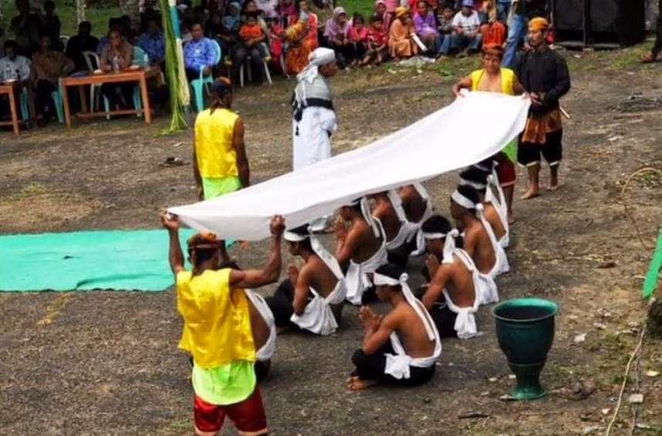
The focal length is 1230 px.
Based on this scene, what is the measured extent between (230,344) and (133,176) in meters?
7.46

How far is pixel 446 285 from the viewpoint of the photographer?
7.84m

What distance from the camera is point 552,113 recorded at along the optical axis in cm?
1040

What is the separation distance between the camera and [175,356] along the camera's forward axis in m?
7.93

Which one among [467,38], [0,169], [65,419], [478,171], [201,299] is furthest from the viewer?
[467,38]

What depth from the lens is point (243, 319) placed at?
611 cm

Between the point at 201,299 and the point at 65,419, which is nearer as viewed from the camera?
the point at 201,299

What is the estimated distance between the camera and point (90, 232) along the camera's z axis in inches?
441

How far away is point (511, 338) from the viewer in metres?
6.70

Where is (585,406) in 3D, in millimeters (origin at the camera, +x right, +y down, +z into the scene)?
(1366, 1012, 6633)

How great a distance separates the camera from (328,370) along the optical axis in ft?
24.6

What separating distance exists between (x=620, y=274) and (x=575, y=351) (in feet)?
4.84

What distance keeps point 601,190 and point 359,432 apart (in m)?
5.02

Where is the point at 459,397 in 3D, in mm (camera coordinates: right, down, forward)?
(721, 1005, 6930)

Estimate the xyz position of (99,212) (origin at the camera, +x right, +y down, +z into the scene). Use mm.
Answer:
(-2244, -52, 11945)

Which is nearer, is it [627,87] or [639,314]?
[639,314]

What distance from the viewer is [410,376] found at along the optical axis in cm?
703

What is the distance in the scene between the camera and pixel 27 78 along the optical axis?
16.7 meters

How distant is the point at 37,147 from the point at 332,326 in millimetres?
8454

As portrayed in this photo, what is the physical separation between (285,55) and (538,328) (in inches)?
491

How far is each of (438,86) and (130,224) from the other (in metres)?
6.37

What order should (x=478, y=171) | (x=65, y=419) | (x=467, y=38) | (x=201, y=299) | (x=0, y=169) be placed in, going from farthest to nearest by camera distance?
1. (x=467, y=38)
2. (x=0, y=169)
3. (x=478, y=171)
4. (x=65, y=419)
5. (x=201, y=299)

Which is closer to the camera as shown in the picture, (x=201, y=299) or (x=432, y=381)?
(x=201, y=299)
